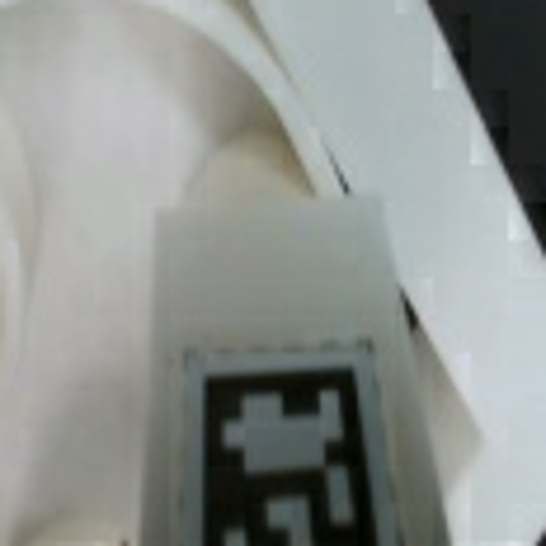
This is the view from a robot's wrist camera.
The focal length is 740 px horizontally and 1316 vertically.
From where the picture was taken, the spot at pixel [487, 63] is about 158 mm away.
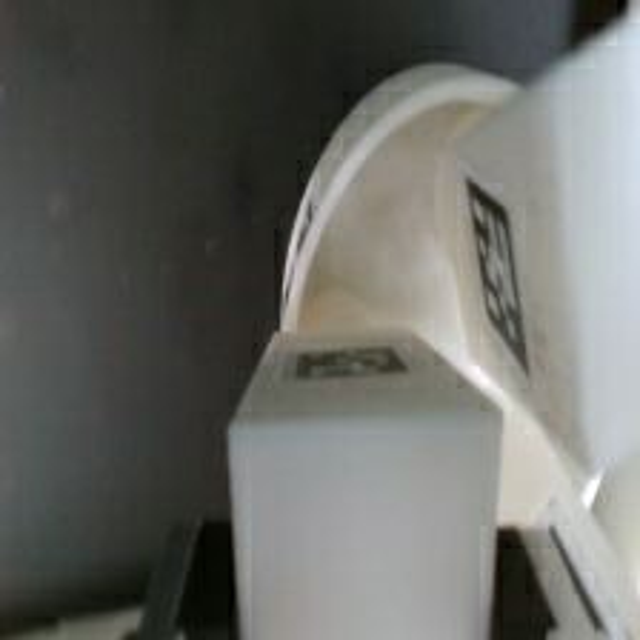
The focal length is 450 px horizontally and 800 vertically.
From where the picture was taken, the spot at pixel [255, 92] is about 140 mm away.
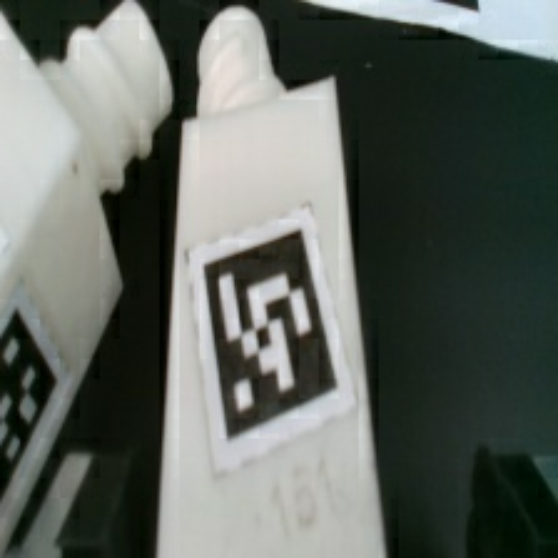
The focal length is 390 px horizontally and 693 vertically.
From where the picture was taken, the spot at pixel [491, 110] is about 145 mm away.
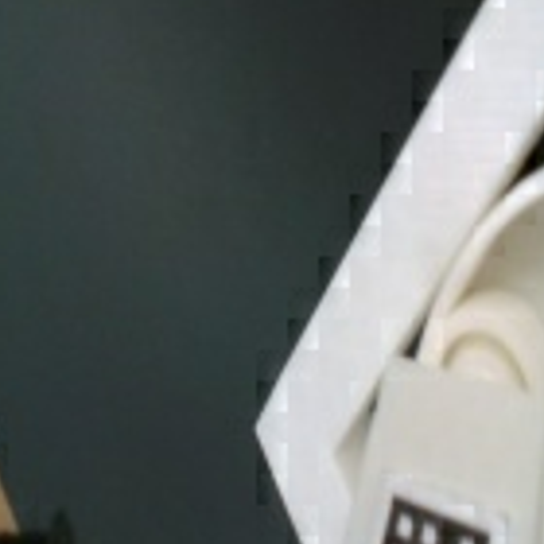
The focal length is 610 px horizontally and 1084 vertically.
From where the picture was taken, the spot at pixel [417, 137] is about 158 mm away.
